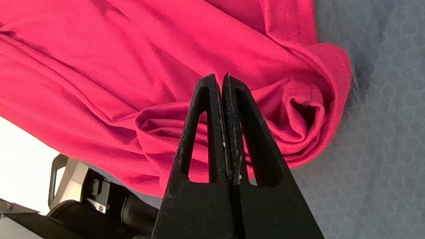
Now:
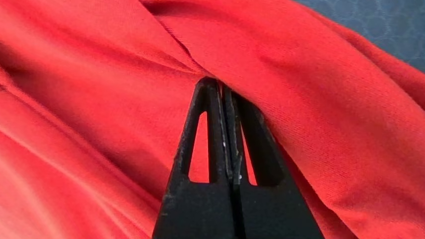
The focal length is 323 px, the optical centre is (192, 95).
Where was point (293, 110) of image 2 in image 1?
out of view
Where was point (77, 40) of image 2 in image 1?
out of view
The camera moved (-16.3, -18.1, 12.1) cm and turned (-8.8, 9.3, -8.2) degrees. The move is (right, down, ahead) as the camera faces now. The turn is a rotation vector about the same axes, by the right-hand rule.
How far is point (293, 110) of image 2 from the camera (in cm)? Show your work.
Same point in image 1: out of view, so can't triangulate
Depth by eye ≈ 10.9 cm
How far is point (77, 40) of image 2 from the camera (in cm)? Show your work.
Same point in image 1: out of view, so can't triangulate
Depth by eye ≈ 13.9 cm
